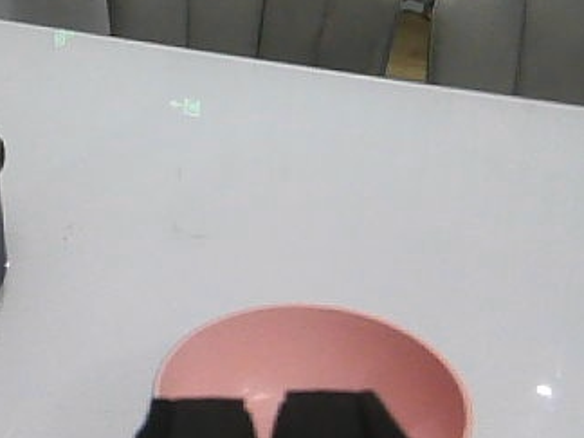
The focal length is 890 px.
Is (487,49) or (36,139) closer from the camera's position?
(36,139)

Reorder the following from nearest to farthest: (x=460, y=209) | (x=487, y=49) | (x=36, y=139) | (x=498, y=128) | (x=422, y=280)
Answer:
(x=422, y=280) < (x=460, y=209) < (x=36, y=139) < (x=498, y=128) < (x=487, y=49)

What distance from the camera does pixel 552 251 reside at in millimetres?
624

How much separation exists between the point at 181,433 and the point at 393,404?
1.080ft

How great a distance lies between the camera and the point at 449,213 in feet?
2.182

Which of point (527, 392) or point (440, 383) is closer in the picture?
point (440, 383)

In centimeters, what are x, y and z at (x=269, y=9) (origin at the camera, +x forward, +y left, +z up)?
(146.2, 3.7, 34.4)

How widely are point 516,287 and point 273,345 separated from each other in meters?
0.210

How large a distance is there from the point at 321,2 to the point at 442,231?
2.749 ft

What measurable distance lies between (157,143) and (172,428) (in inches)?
26.11

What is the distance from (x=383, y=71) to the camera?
1.325 metres

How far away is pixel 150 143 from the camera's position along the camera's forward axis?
0.749m

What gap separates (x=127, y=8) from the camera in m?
1.418

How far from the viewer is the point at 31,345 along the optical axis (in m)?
0.487

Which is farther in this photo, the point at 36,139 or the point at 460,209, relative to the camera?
the point at 36,139

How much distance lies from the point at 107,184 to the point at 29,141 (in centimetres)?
11.1

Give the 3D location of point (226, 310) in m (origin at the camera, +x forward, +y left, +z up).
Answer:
(0.532, 0.040, -0.055)

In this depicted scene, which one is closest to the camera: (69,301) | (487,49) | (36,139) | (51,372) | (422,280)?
(51,372)

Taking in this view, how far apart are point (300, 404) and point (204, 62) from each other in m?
0.876

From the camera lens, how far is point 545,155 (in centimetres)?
77.3

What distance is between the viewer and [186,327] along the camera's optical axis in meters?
0.514

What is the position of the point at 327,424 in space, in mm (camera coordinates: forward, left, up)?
(102, -4, -24)

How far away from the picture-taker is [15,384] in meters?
0.457
